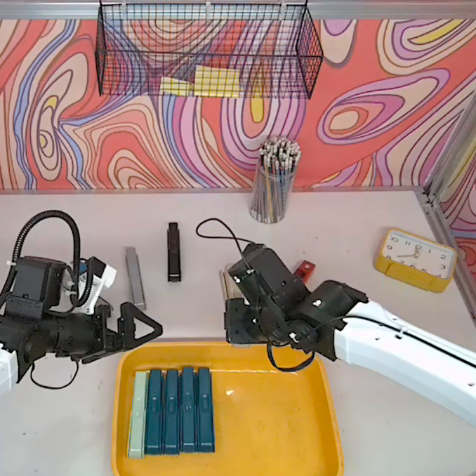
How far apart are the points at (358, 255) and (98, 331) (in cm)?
65.4
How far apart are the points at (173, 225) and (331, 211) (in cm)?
38.2
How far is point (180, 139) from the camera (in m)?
1.17
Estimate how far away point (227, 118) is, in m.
1.13
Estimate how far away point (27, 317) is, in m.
0.65
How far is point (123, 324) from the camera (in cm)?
69.9
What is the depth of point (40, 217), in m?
0.67
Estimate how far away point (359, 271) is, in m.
1.08
